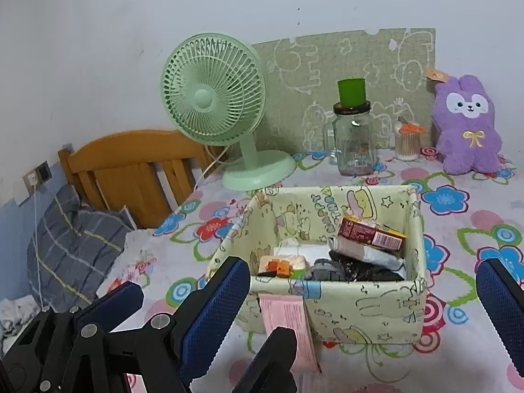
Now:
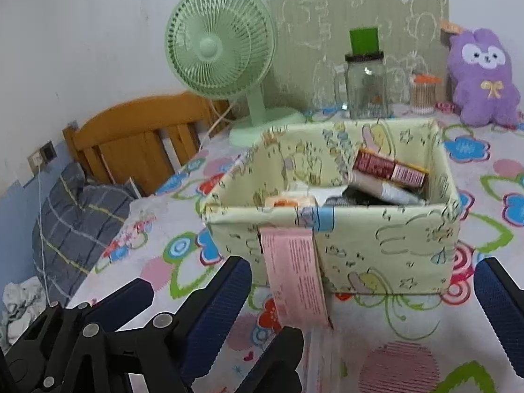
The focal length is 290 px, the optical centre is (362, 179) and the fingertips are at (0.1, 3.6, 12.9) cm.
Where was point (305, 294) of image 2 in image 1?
[298, 346]
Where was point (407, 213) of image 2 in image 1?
[382, 288]
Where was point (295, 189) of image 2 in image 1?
[286, 246]
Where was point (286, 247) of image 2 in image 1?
[281, 309]
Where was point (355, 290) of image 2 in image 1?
[340, 340]
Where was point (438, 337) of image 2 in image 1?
[410, 380]
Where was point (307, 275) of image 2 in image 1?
[299, 332]
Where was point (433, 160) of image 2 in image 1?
[409, 228]
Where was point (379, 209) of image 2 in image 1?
[358, 284]
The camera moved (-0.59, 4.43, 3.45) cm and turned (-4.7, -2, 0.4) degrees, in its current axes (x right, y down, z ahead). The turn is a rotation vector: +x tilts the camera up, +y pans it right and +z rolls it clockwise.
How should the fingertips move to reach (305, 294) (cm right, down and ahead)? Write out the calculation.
In image 1: (298, 346)
Lens distortion: too large to triangulate
Depth ≈ 20.0 cm
Right of the camera ≈ -4.2 cm
Down from the camera ≈ 8.5 cm
Offset = (right, down, depth) - fingertips = (-4.2, 8.5, 20.0) - (0.1, 3.6, 12.9) = (-4.3, 4.9, 7.1) cm
Is that point where the fingertips would close? no
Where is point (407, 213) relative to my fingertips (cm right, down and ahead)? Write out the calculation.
In image 1: (382, 288)
Lens distortion: too large to triangulate
Depth ≈ 18.0 cm
Right of the camera = (x - centre x) · depth / focal length = (407 - 362) · 18.0 / 290 = 2.8 cm
Down from the camera = (y - centre y) · depth / focal length = (213 - 179) · 18.0 / 290 = 2.1 cm
Offset = (right, down, depth) - fingertips = (2.8, 2.1, 18.0) - (0.1, 3.6, 12.9) = (2.7, -1.5, 5.1) cm
Is that point where the fingertips would close? no
